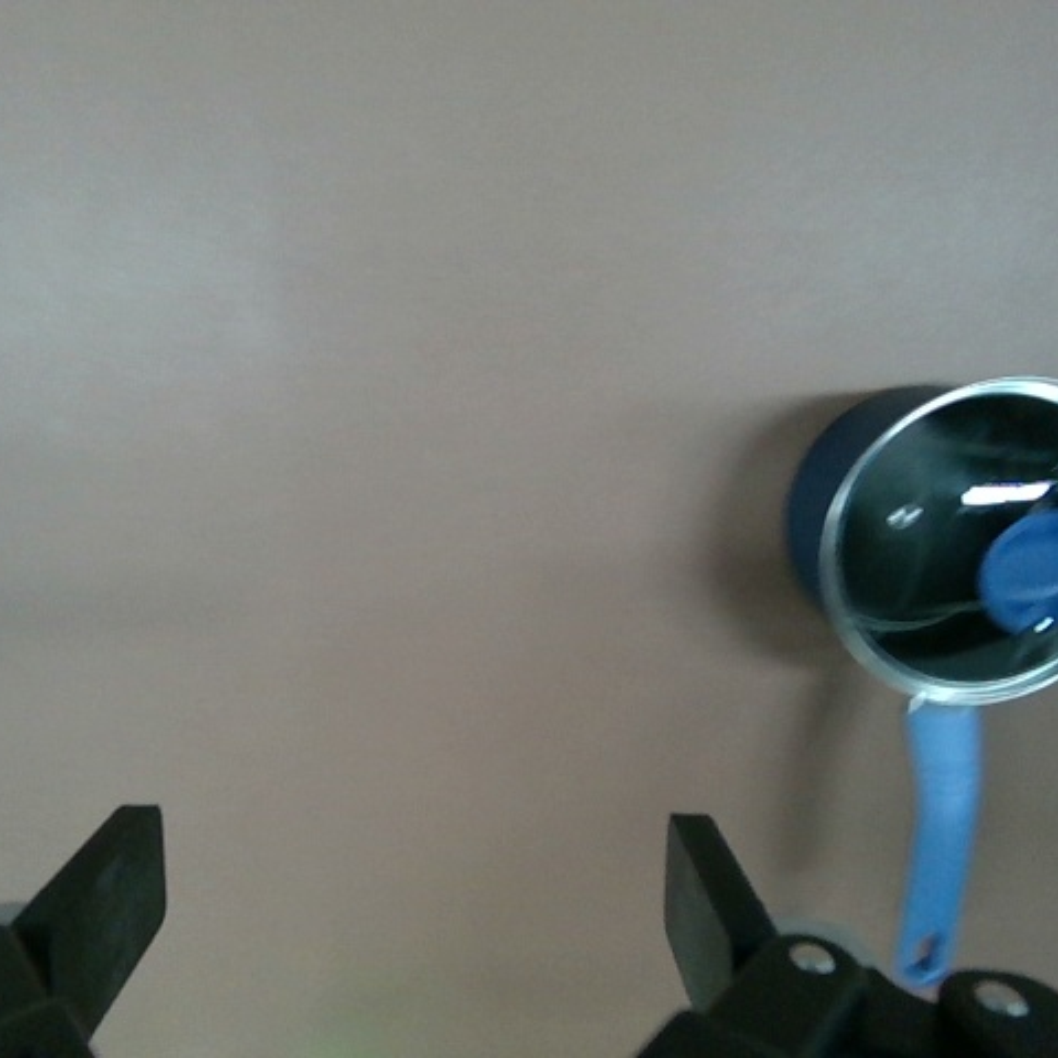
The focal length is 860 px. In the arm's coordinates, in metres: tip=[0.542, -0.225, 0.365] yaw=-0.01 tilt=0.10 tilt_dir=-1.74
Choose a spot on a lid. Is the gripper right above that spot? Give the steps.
Lid: at (1039, 474)
Where the gripper would land: (463, 525)
Offset right in the picture ~ 0.295 m
Offset up in the picture ~ 0.037 m
Picture right, in the arm's axes = (cos(yaw), sin(yaw)) = (cos(-0.01), sin(-0.01)) = (1.000, -0.010)
Picture up, in the arm's axes = (-sin(yaw), cos(yaw)) = (0.010, 1.000)
Move = offset right * picture right + offset up * picture up = 0.295 * (1.000, -0.010) + 0.037 * (0.010, 1.000) = (0.295, 0.034) m
Target = tip + move = (0.542, -0.225) + (0.295, 0.034) = (0.837, -0.191) m
Length of the move = sqrt(0.295**2 + 0.034**2) = 0.297 m
Lined up (within 0.02 m)? 0.297 >= 0.02, so no
